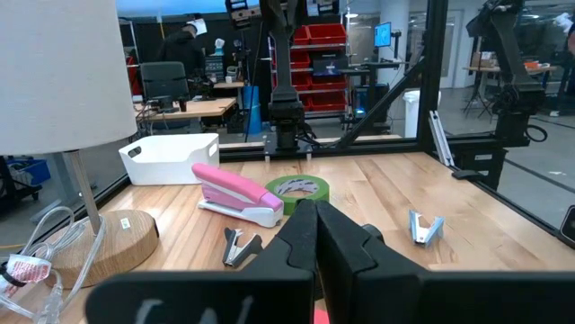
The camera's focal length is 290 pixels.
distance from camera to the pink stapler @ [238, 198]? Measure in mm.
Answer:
473
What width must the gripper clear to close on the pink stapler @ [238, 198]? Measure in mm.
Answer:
66
